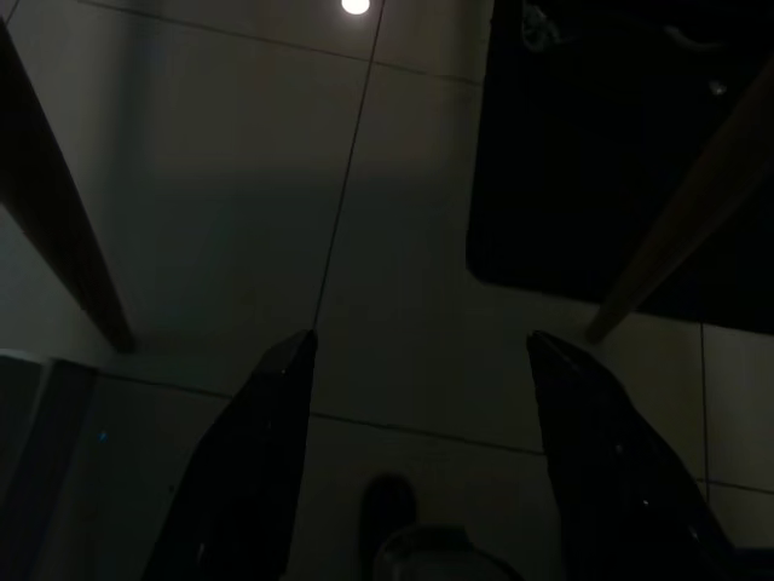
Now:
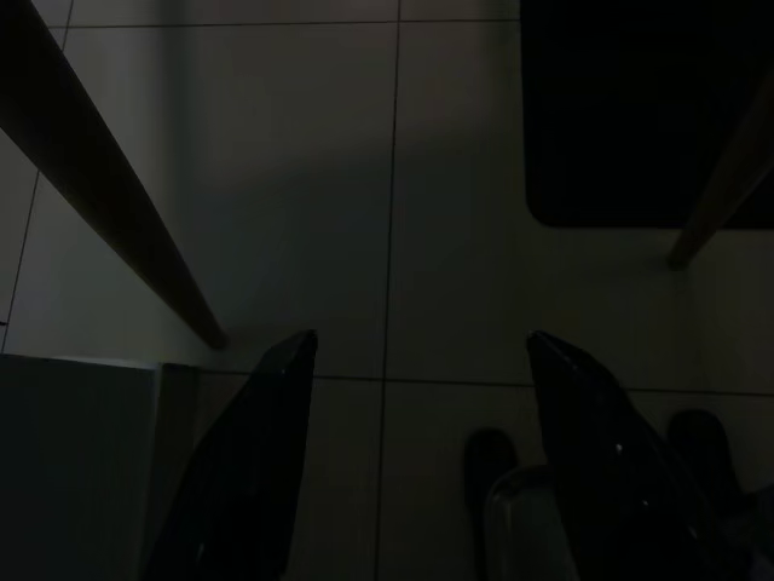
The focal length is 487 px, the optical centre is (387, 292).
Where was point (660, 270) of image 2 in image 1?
[578, 342]
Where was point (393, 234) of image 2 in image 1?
[330, 264]
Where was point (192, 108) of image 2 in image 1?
[147, 100]
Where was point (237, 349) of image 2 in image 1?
[144, 356]
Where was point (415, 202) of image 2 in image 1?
[357, 237]
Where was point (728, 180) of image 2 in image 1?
[646, 267]
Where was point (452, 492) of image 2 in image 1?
[347, 537]
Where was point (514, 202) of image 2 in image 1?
[453, 254]
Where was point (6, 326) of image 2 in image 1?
out of view
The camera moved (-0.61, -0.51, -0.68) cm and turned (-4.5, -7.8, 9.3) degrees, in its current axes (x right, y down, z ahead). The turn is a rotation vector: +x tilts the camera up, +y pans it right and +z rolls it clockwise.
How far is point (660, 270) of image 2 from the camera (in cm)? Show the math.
Match in image 1: (578, 342)
Lens distortion: small
With the camera's turn undone = (578, 342) rotated by (4.5, 7.8, -9.3) degrees = (661, 267)
Shift in y = 267 − 270 = -3 px, too small to triangulate
Estimated depth ≈ 73.4 cm
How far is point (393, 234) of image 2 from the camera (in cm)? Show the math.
Match in image 1: (330, 264)
Lens distortion: small
With the camera's turn undone = (330, 264) rotated by (4.5, 7.8, -9.3) degrees = (389, 230)
Shift in x = 389 − 393 = -4 px, too small to triangulate
Estimated depth ≈ 77.6 cm
